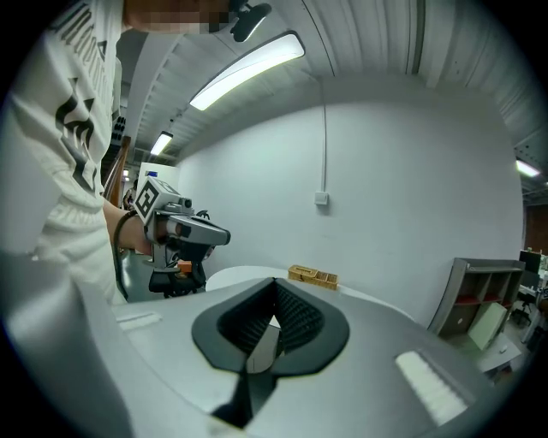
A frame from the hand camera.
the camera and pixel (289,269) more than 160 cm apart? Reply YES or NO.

NO

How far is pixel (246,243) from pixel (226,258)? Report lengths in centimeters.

~41.1 cm

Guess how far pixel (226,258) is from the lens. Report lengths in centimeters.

Depth: 149.7 cm.

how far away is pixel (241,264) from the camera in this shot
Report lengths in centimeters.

The depth is 136.4 cm.

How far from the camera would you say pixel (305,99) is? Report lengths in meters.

Pixel (305,99) sits about 1.034 m away.

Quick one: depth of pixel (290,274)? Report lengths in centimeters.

Around 81.5 cm.

